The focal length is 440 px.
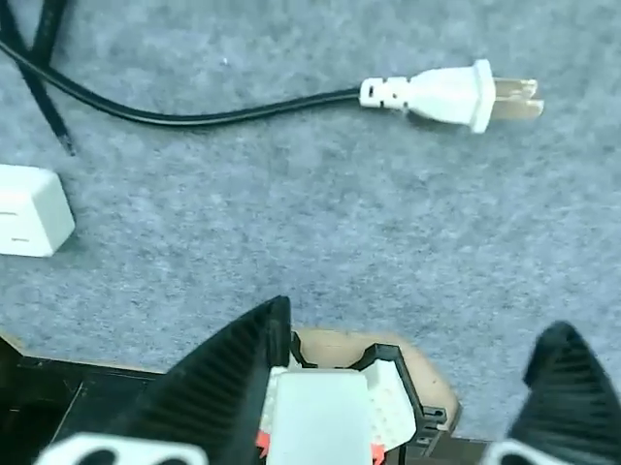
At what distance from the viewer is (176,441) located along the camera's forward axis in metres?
0.08

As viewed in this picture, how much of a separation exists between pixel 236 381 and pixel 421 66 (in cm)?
10.9

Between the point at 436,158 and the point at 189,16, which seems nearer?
the point at 189,16

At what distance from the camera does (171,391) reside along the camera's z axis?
0.09m

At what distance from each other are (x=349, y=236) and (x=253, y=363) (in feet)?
0.29

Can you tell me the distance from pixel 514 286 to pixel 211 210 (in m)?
0.14

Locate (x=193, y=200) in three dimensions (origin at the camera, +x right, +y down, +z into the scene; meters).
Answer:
(-0.050, -0.013, 0.171)

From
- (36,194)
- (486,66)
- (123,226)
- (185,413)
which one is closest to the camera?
(185,413)

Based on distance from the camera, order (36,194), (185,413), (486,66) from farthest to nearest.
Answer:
(36,194)
(486,66)
(185,413)

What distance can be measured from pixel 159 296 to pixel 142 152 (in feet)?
0.24

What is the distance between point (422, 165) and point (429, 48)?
1.59 inches

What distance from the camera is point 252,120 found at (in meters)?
0.15

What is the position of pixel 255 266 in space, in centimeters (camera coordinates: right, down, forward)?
(-2.9, 1.5, 19.0)

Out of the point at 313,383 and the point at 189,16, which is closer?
the point at 189,16

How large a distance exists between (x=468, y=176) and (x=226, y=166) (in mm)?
90

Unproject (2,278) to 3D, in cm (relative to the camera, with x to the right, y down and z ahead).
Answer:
(-14.3, 2.1, 19.7)

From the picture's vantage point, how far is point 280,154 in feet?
0.52

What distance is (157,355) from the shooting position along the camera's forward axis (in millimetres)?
226

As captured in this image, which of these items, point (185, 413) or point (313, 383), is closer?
point (185, 413)

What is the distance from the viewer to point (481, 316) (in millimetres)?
206

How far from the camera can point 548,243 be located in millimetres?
181

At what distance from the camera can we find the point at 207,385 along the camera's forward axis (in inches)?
3.60

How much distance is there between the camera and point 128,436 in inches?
3.00
